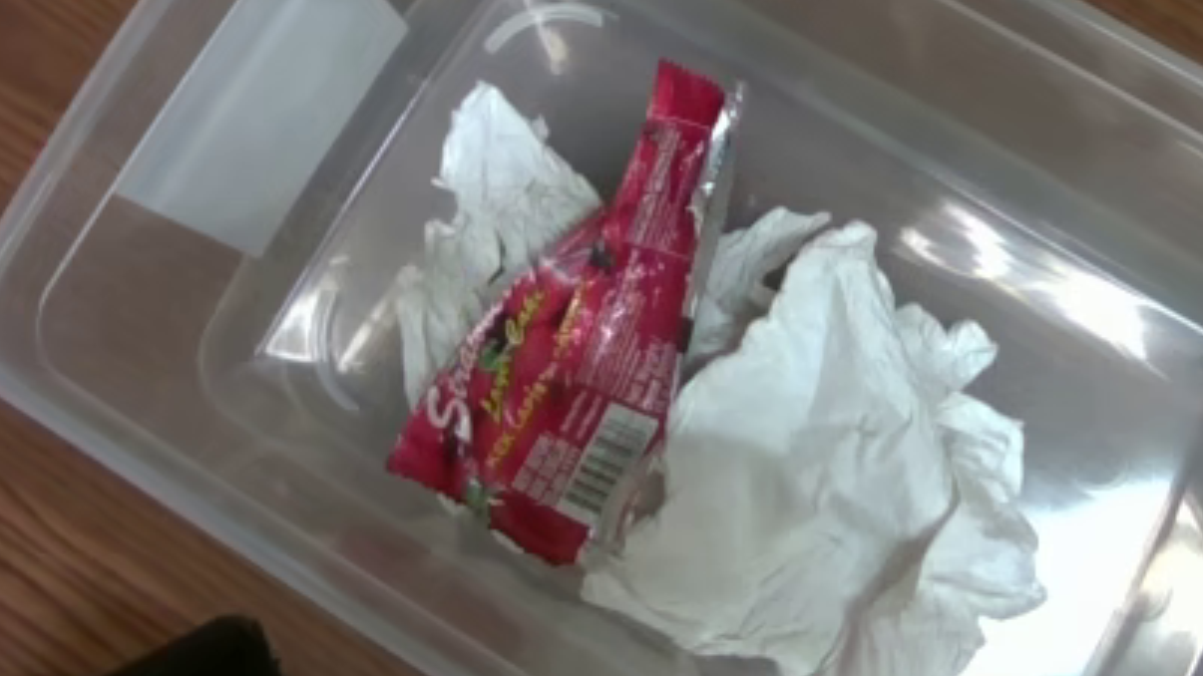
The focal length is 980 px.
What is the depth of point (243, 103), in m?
0.24
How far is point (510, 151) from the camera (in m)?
0.28
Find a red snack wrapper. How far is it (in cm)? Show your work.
Location: (534, 435)
Edge pixels: (487, 517), (730, 111)
Span in the image = √((730 − 487)² + (517 − 111)²) = 473 px
Actual span ≈ 12.6 cm
Depth = focal length × actual span ÷ span in the image = 980 × 12.6 ÷ 473 = 26.1 cm
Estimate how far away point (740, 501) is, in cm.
26.6
